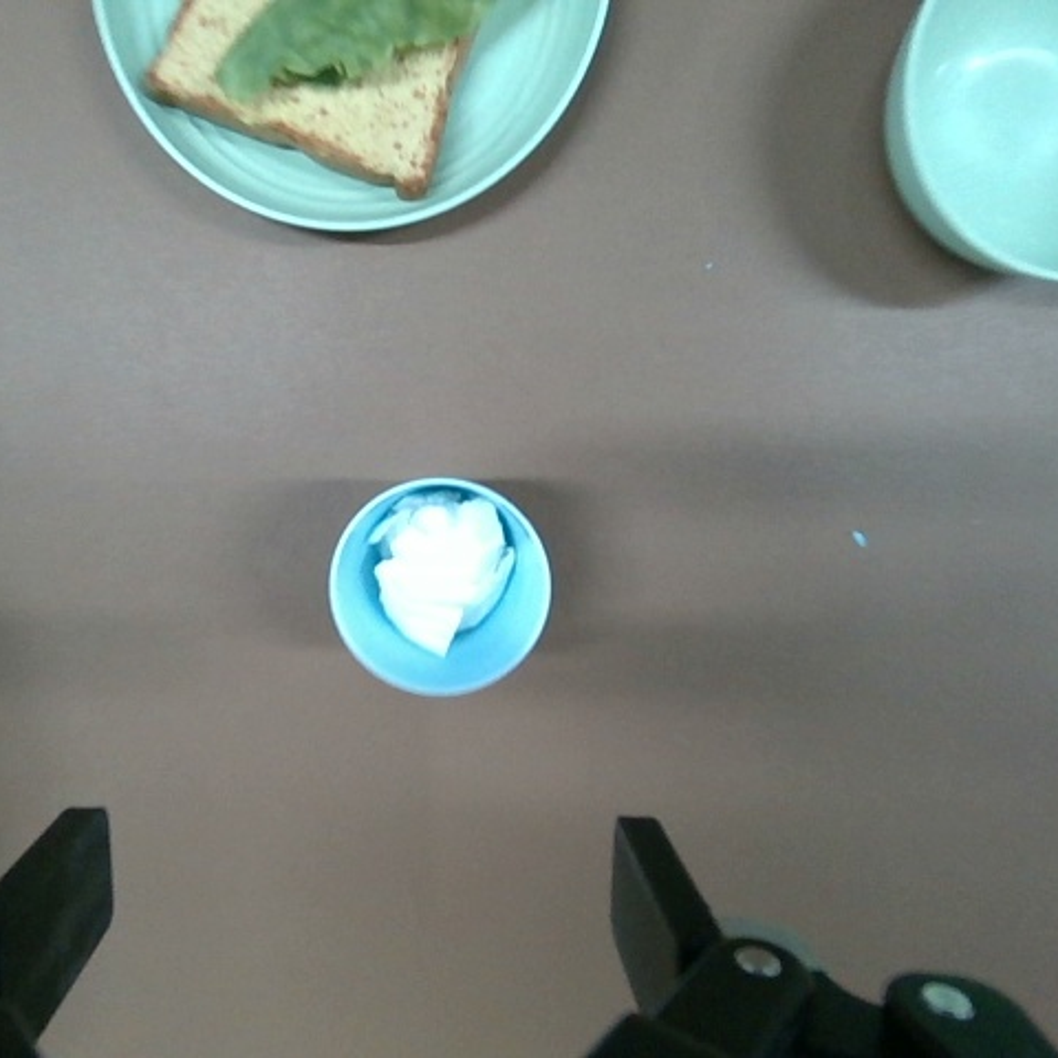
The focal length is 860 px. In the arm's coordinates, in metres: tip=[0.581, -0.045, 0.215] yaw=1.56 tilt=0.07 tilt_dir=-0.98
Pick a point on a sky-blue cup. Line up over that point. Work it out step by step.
Sky-blue cup: at (486, 651)
Going straight down, the gripper lands at: (417, 637)
Offset right in the image ≈ 0.027 m
Offset up in the image ≈ -0.004 m
Image right, in the arm's axes = (cos(yaw), sin(yaw)) = (cos(1.56), sin(1.56)) = (0.011, 1.000)
Image up, in the arm's axes = (-sin(yaw), cos(yaw)) = (-1.000, 0.011)
Move = offset right × image right + offset up × image up = 0.027 × (0.011, 1.000) + (-0.004) × (-1.000, 0.011) = (0.004, 0.027) m
Goal = tip + move = (0.581, -0.045) + (0.004, 0.027) = (0.585, -0.018) m
Distance to move = √(0.004² + 0.027²) = 0.027 m
Lined up to begin with (within 0.02 m)? 0.027 ≥ 0.02, so no
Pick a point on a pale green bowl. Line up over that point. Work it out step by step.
Pale green bowl: at (999, 109)
Going straight down, the gripper lands at: (417, 637)
Offset right in the image ≈ 0.228 m
Offset up in the image ≈ 0.200 m
Image right, in the arm's axes = (cos(yaw), sin(yaw)) = (cos(1.56), sin(1.56)) = (0.011, 1.000)
Image up, in the arm's axes = (-sin(yaw), cos(yaw)) = (-1.000, 0.011)
Move = offset right × image right + offset up × image up = 0.228 × (0.011, 1.000) + 0.200 × (-1.000, 0.011) = (-0.197, 0.230) m
Goal = tip + move = (0.581, -0.045) + (-0.197, 0.230) = (0.384, 0.185) m
Distance to move = √((-0.197)² + 0.230²) = 0.303 m
Lined up to begin with (within 0.02 m)? 0.303 ≥ 0.02, so no
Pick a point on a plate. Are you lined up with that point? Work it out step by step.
Plate: at (534, 45)
Going straight down, the gripper lands at: (417, 637)
Offset right in the image ≈ 0.050 m
Offset up in the image ≈ 0.233 m
Image right, in the arm's axes = (cos(yaw), sin(yaw)) = (cos(1.56), sin(1.56)) = (0.011, 1.000)
Image up, in the arm's axes = (-sin(yaw), cos(yaw)) = (-1.000, 0.011)
Move = offset right × image right + offset up × image up = 0.050 × (0.011, 1.000) + 0.233 × (-1.000, 0.011) = (-0.232, 0.053) m
Goal = tip + move = (0.581, -0.045) + (-0.232, 0.053) = (0.349, 0.008) m
Distance to move = √((-0.232)² + 0.053²) = 0.238 m
Lined up (within 0.02 m)? 0.238 ≥ 0.02, so no
